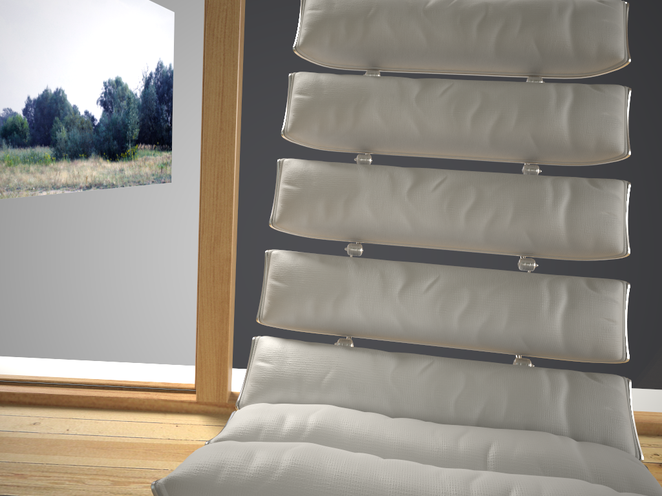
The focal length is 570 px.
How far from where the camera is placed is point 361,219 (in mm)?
912

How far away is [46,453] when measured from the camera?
1.24 m

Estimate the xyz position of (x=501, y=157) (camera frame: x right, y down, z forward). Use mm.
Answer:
(287, -124, 962)

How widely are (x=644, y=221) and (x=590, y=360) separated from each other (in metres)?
0.72

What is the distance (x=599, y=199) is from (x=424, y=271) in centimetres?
28

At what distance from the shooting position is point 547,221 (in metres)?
0.86

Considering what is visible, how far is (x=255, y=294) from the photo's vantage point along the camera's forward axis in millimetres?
1440

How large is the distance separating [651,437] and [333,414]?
114 cm

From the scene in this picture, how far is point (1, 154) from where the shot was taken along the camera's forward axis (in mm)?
17697

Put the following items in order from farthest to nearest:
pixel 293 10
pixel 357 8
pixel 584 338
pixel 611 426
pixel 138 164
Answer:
pixel 138 164, pixel 293 10, pixel 357 8, pixel 584 338, pixel 611 426

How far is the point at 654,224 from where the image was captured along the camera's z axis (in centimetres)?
143

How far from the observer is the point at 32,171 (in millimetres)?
19004

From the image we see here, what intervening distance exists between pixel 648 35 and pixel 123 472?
154 centimetres

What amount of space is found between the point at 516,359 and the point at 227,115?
0.85m

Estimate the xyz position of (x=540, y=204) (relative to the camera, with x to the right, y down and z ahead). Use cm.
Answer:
(32, -4, 86)

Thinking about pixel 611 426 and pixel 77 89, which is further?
pixel 77 89

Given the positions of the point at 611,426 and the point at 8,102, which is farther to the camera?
the point at 8,102

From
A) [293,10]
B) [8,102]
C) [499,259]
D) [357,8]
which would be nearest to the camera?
[357,8]

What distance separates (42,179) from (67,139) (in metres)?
1.88

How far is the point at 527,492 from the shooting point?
556mm

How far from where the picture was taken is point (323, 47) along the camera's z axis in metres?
1.01

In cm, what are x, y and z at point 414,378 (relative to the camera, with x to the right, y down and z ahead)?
(12, 21, 82)

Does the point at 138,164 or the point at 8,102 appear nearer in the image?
the point at 8,102
